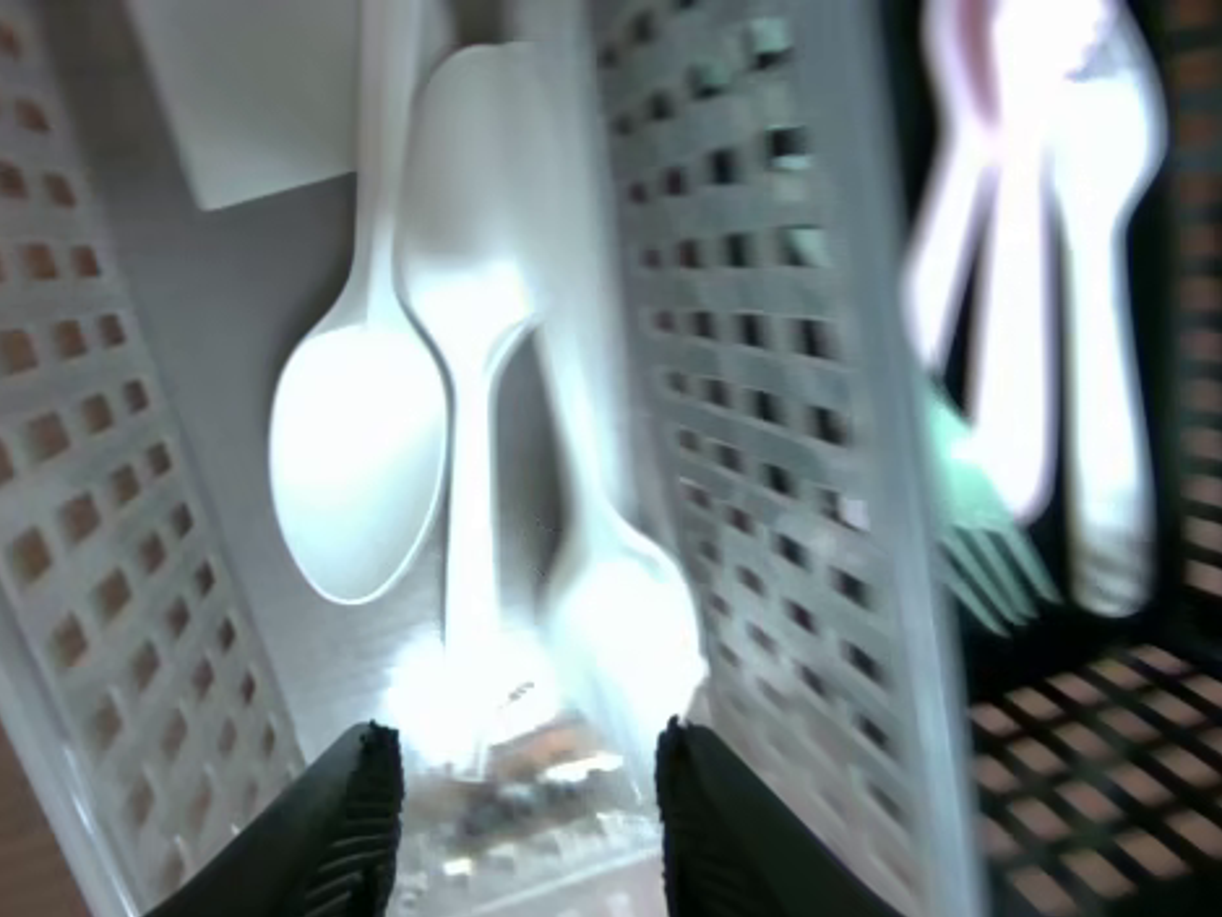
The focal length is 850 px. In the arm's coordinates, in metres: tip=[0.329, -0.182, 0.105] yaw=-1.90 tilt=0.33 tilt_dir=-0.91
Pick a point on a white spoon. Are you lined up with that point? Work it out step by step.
White spoon: at (465, 272)
Spot straight below the gripper: (432, 541)
Offset right in the image ≈ 0.007 m
Offset up in the image ≈ 0.060 m
Image right, in the arm's axes = (cos(yaw), sin(yaw)) = (cos(-1.90), sin(-1.90)) = (-0.323, -0.946)
Image up, in the arm's axes = (-sin(yaw), cos(yaw)) = (0.946, -0.323)
Move = offset right * image right + offset up * image up = 0.007 * (-0.323, -0.946) + 0.060 * (0.946, -0.323) = (0.054, -0.026) m
Target = tip + move = (0.329, -0.182) + (0.054, -0.026) = (0.383, -0.208) m
Distance to move = sqrt(0.054^2 + (-0.026)^2) = 0.060 m
Lined up (within 0.02 m)? 0.060 >= 0.02, so no
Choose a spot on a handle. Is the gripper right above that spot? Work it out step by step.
Handle: at (1113, 498)
Spot straight below the gripper: (432, 541)
Offset right in the image ≈ 0.172 m
Offset up in the image ≈ 0.006 m
Image right, in the arm's axes = (cos(yaw), sin(yaw)) = (cos(-1.90), sin(-1.90)) = (-0.323, -0.946)
Image up, in the arm's axes = (-sin(yaw), cos(yaw)) = (0.946, -0.323)
Move = offset right * image right + offset up * image up = 0.172 * (-0.323, -0.946) + 0.006 * (0.946, -0.323) = (-0.050, -0.165) m
Target = tip + move = (0.329, -0.182) + (-0.050, -0.165) = (0.279, -0.347) m
Distance to move = sqrt((-0.050)^2 + (-0.165)^2) = 0.172 m
Lined up (within 0.02 m)? 0.172 >= 0.02, so no
